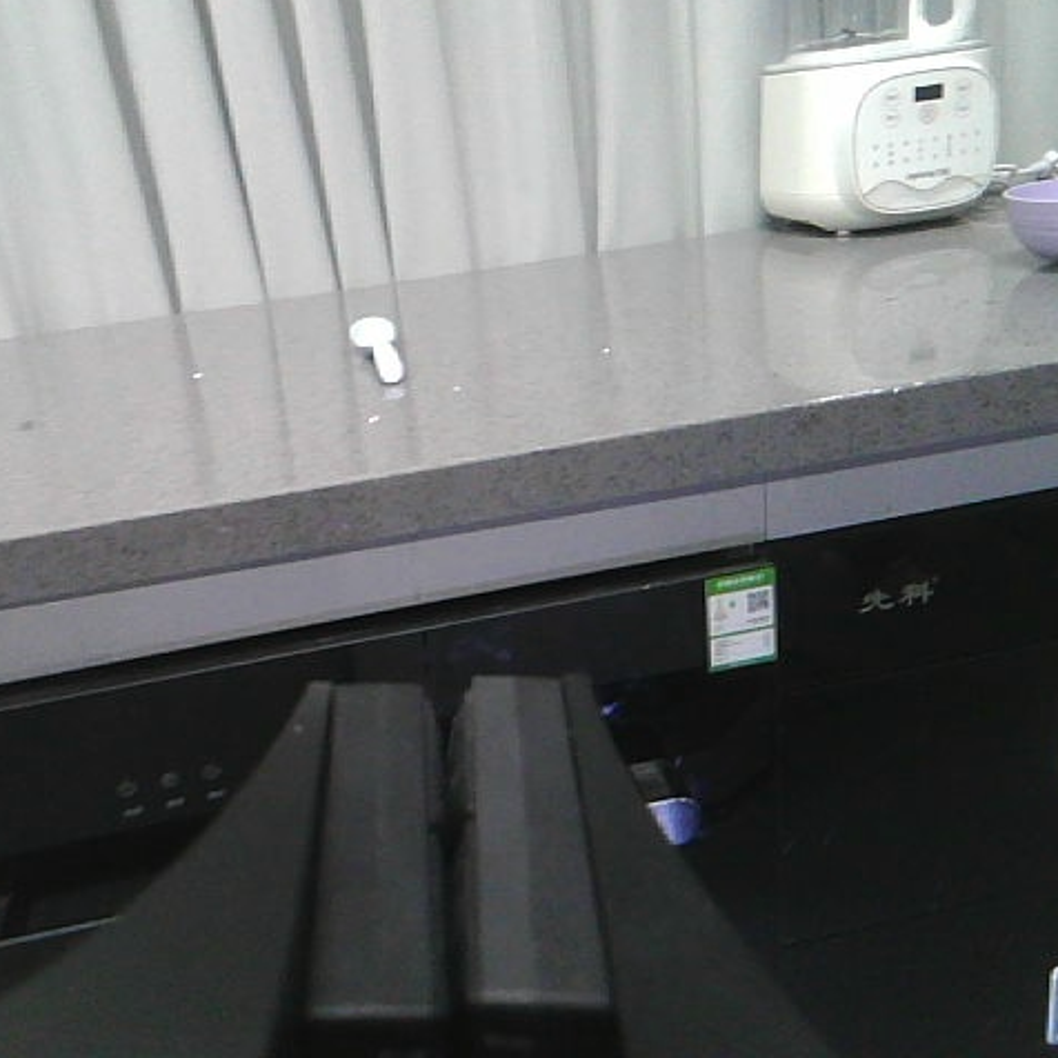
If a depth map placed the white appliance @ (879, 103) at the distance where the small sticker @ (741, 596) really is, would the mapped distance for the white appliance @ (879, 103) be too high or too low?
too low
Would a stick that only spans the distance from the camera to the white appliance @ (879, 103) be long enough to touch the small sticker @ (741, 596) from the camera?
yes
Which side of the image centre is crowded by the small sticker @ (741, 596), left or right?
right
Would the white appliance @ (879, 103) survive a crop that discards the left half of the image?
yes
